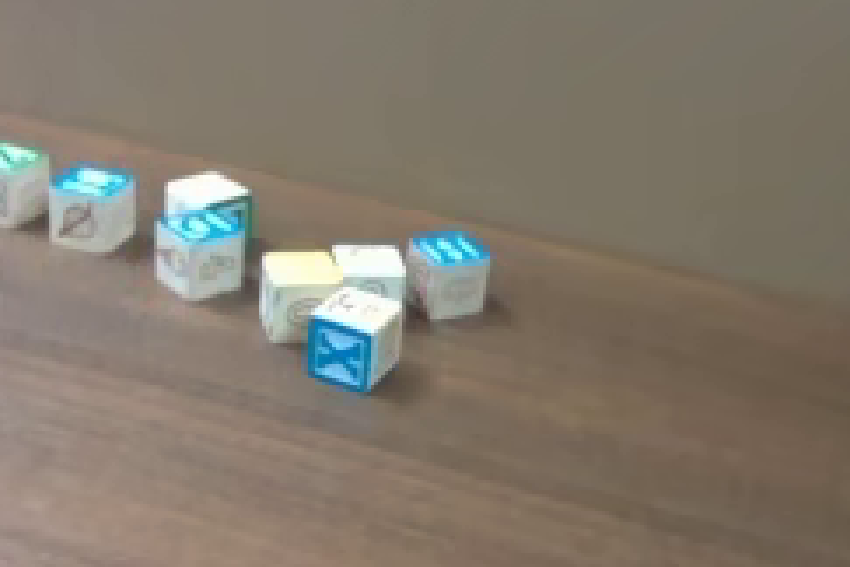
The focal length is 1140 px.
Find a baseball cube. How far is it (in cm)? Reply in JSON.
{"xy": [197, 239], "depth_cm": 51.5}
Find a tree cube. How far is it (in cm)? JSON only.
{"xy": [1, 173], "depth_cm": 54.7}
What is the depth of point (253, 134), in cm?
66.6
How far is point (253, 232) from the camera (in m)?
0.60
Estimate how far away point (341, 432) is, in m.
0.45
